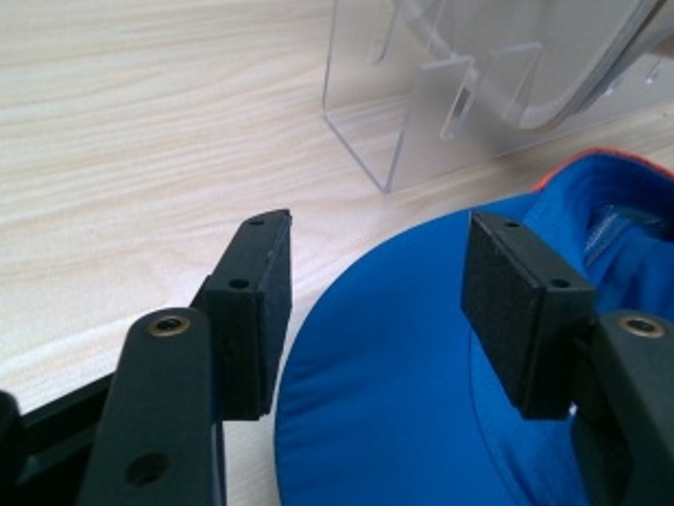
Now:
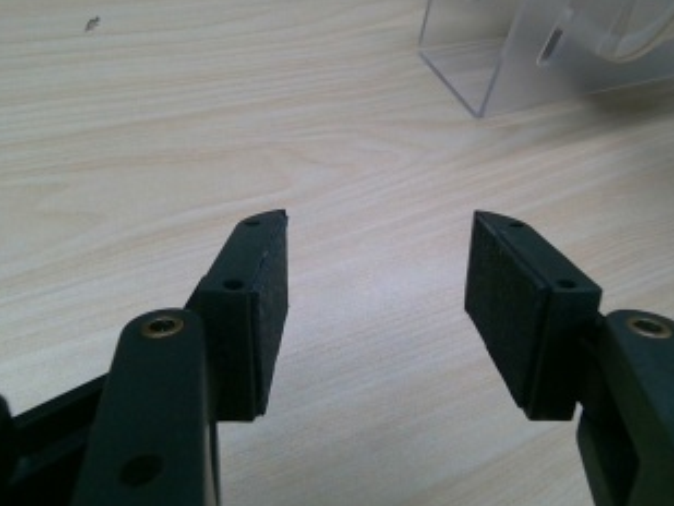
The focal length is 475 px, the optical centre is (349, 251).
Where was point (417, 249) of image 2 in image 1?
hidden
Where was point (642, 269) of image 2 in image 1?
hidden
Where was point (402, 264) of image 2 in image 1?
hidden
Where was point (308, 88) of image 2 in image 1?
[198, 168]
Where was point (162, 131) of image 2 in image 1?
[21, 238]
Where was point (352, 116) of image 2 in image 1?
[247, 200]
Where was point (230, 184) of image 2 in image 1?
[99, 301]
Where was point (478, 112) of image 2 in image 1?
[385, 186]
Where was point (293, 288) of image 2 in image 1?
hidden
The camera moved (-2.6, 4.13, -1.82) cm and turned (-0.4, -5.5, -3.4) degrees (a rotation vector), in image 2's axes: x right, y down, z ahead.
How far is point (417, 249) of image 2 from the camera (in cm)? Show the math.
Match in image 1: hidden, so can't triangulate
Estimated depth ≈ 19.3 cm
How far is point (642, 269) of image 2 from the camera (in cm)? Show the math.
Match in image 1: hidden, so can't triangulate
Estimated depth ≈ 20.1 cm
